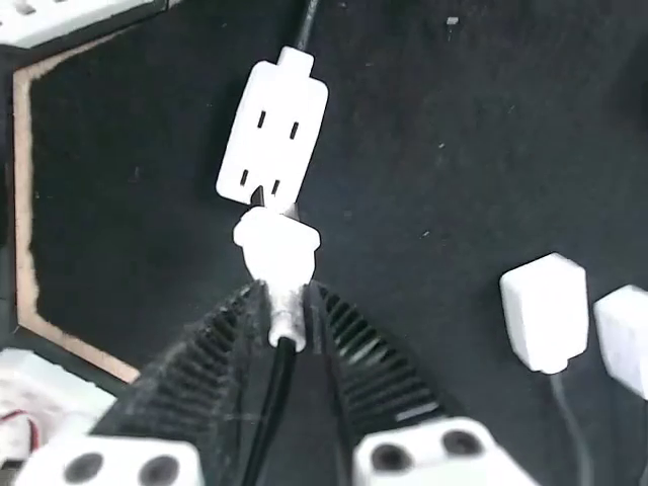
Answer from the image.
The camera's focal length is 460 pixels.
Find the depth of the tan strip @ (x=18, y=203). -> 17.2 cm
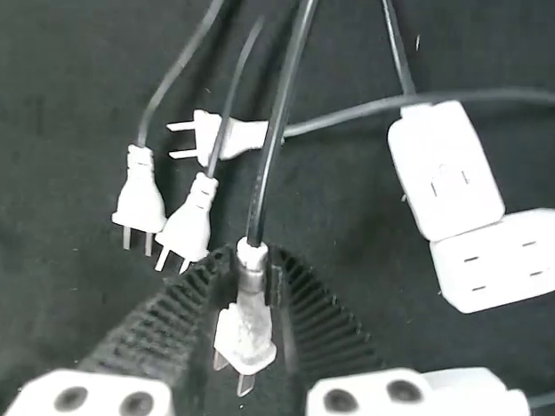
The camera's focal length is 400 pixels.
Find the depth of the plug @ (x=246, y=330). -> 13.5 cm
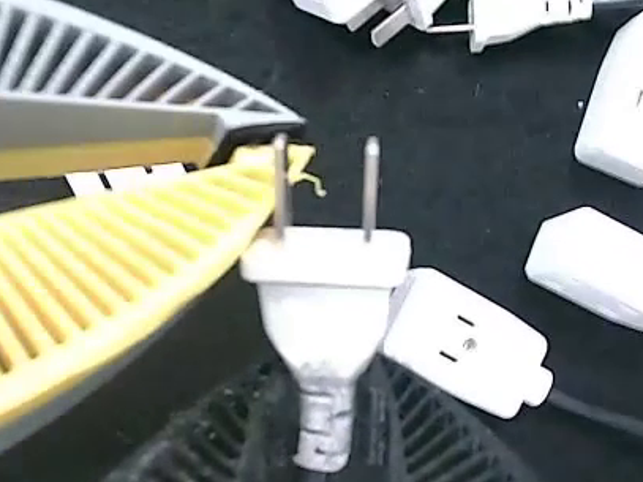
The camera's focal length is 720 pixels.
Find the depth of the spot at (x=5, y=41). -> 10.0 cm
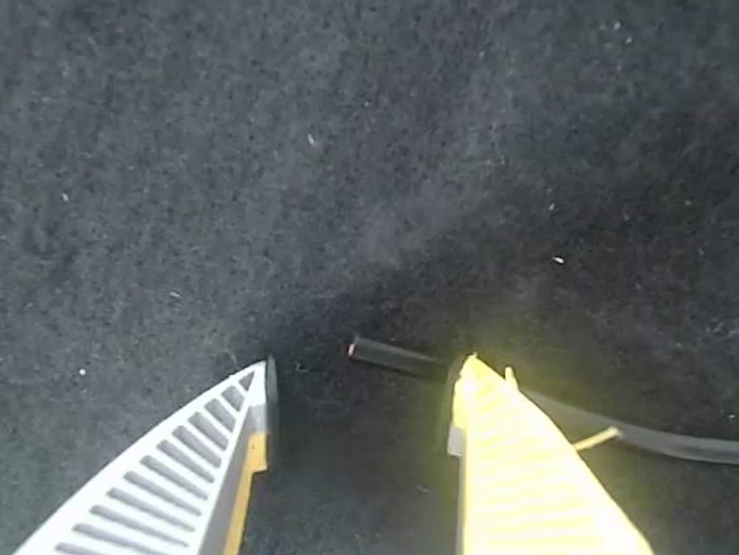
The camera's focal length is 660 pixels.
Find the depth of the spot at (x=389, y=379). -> 11.5 cm
